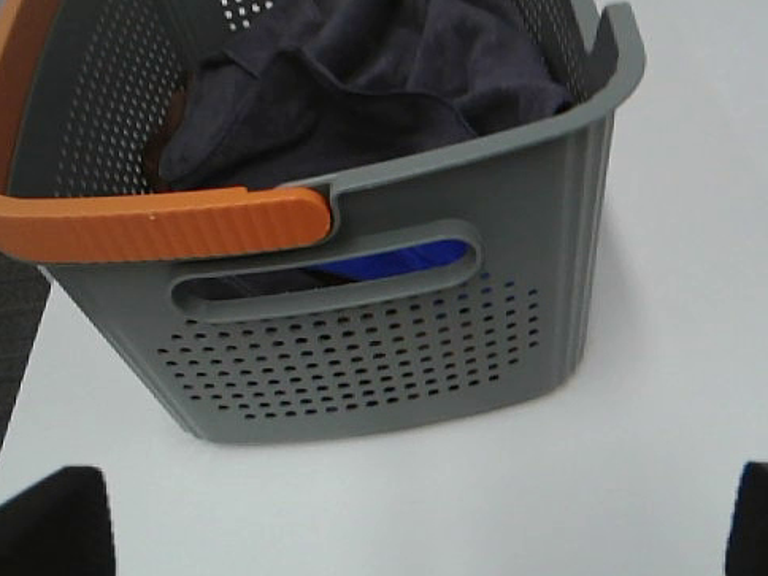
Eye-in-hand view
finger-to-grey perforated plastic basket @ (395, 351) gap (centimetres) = 23.6
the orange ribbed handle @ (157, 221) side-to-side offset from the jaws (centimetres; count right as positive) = -8.6
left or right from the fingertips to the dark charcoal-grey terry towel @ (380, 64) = left
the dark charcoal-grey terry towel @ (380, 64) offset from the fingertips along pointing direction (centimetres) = 42.3
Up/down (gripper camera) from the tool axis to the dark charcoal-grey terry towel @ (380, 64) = up
